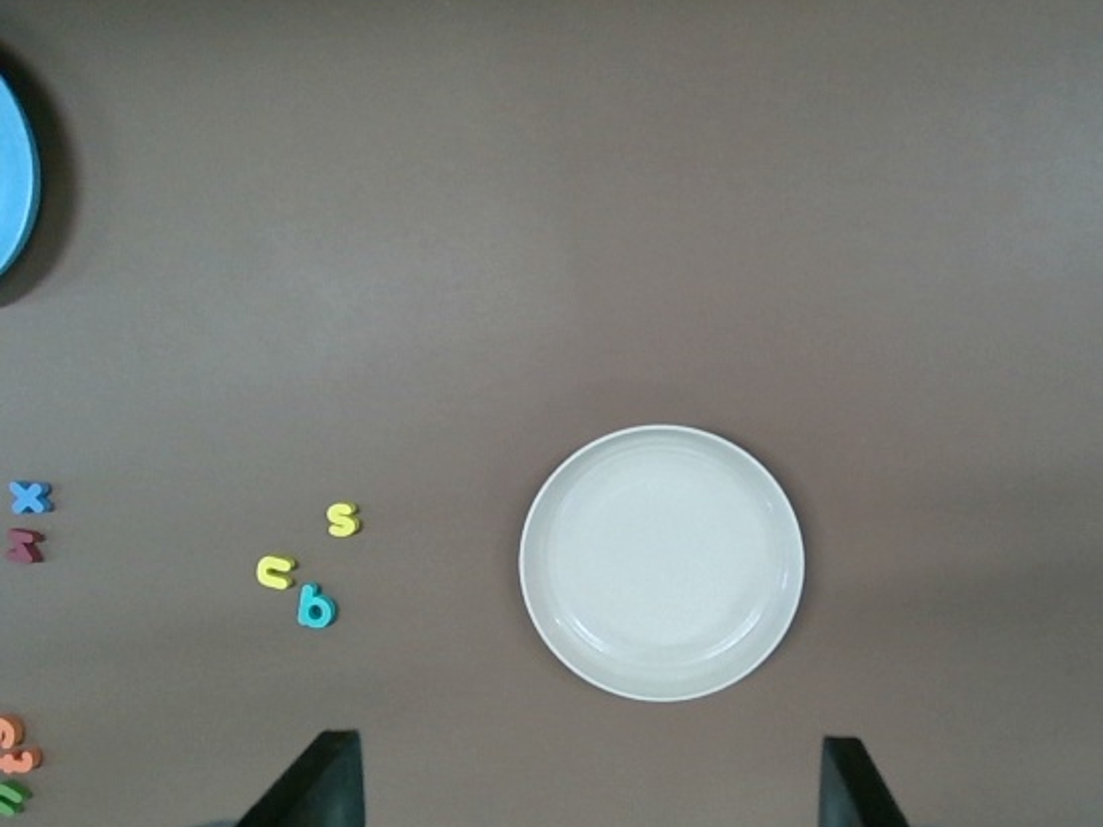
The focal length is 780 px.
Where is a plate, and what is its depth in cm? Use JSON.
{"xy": [660, 545], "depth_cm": 56.4}
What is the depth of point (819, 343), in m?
0.541
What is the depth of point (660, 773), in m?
0.594
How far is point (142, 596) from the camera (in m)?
0.594
